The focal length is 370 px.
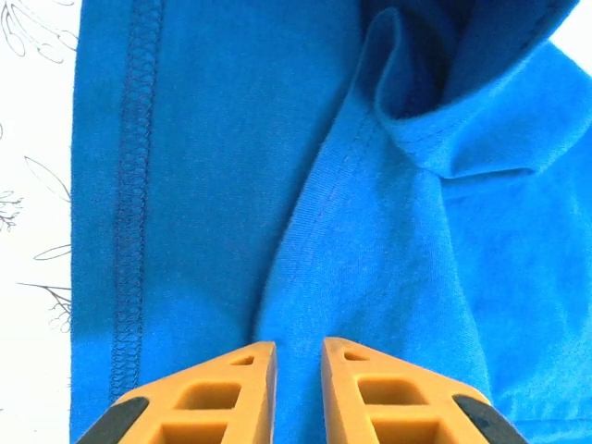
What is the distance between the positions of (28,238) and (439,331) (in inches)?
4.89

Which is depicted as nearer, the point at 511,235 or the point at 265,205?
the point at 265,205

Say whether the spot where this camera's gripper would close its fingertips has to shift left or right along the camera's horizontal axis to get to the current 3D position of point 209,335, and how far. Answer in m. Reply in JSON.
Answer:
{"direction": "left", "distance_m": 0.026}

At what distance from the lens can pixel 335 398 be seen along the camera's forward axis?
6.6 centimetres

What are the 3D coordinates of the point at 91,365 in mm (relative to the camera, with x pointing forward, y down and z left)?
(102, 41, 57)

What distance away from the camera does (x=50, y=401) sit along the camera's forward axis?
102 mm

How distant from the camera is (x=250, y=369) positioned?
75mm

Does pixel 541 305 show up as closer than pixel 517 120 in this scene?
No

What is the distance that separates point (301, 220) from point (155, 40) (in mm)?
61

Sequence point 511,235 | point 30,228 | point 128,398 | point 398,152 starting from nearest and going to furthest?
point 128,398 → point 30,228 → point 398,152 → point 511,235

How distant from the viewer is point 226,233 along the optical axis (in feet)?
0.346

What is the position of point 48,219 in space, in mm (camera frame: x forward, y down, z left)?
(92, -1, 62)

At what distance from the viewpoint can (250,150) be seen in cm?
10.5

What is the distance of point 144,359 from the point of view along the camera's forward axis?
103 millimetres

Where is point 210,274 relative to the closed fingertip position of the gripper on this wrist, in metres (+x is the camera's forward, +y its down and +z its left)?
(0.012, -0.020, 0.025)

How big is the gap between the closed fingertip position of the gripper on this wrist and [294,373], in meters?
0.026

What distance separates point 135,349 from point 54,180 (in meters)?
0.050

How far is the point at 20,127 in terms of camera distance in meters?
0.085

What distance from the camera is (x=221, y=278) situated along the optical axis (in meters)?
0.106

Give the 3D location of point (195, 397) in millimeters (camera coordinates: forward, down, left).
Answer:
(72, 35, 19)

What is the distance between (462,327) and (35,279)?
131 mm

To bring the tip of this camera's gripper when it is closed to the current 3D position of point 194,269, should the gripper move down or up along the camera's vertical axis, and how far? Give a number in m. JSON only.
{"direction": "up", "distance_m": 0.021}

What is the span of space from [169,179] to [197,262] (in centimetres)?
2.4

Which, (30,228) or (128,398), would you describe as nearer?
(128,398)

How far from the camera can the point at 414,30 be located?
0.112 metres

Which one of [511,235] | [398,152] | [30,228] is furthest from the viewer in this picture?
[511,235]
